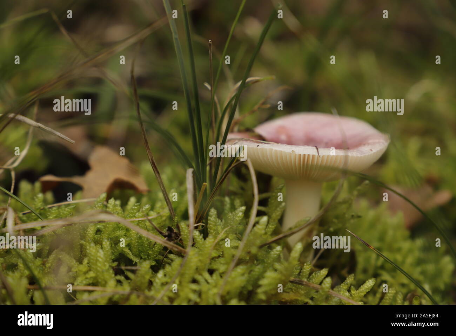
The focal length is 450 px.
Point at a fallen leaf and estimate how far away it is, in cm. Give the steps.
Location: (101, 175)
Edges: (39, 180), (138, 172)
Span in the image = √((138 − 39)² + (180 − 172)²) = 99 px
True span ≈ 4.6 cm
Distance = focal length × true span / span in the image = 450 × 4.6 / 99 = 20.9 cm
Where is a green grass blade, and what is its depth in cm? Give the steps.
Location: (242, 85)
Edges: (211, 184), (273, 10)
Span in the image = √((273 − 211)² + (184 − 10)²) = 185 px
True span ≈ 6.3 cm
Distance = focal length × true span / span in the image = 450 × 6.3 / 185 = 15.3 cm
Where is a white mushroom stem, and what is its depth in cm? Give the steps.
Location: (301, 205)
Edges: (293, 245), (306, 180)
Span in the image = √((306 − 293)² + (245 − 180)²) = 66 px
True span ≈ 2.8 cm
Distance = focal length × true span / span in the image = 450 × 2.8 / 66 = 19.1 cm
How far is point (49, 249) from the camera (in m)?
0.162
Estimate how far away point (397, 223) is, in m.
0.220
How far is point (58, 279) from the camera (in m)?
0.151
